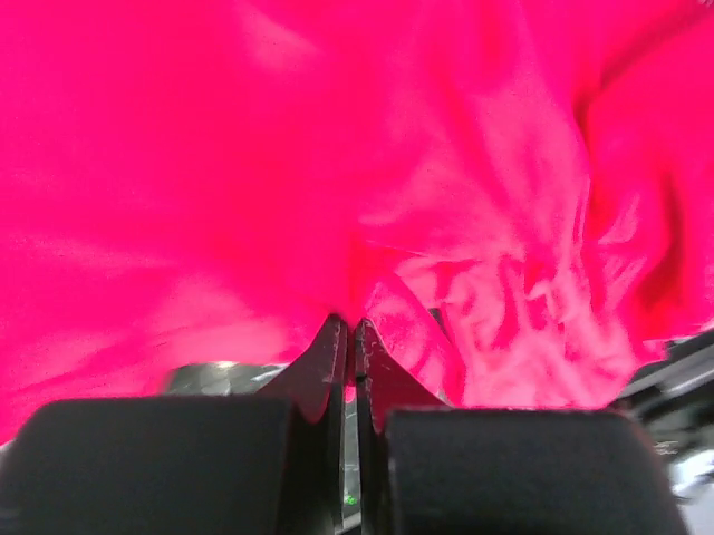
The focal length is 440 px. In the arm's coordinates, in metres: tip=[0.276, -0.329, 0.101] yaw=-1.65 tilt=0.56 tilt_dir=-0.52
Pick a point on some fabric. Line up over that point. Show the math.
Fabric: at (229, 172)
Where the gripper would land: (322, 269)
Error right in the picture: about -0.038 m
Error up in the picture: about 0.045 m
Picture right, in the arm's axes = (cos(yaw), sin(yaw)) = (cos(-1.65), sin(-1.65)) = (-0.079, -0.997)
Picture up, in the arm's axes = (-sin(yaw), cos(yaw)) = (0.997, -0.079)
Move = error right * picture right + error up * picture up = -0.038 * (-0.079, -0.997) + 0.045 * (0.997, -0.079) = (0.048, 0.034) m
Target = tip + move = (0.276, -0.329) + (0.048, 0.034) = (0.324, -0.295) m
Length of the move = sqrt(0.048^2 + 0.034^2) = 0.059 m
Lined up already (within 0.02 m)? 0.059 >= 0.02, so no
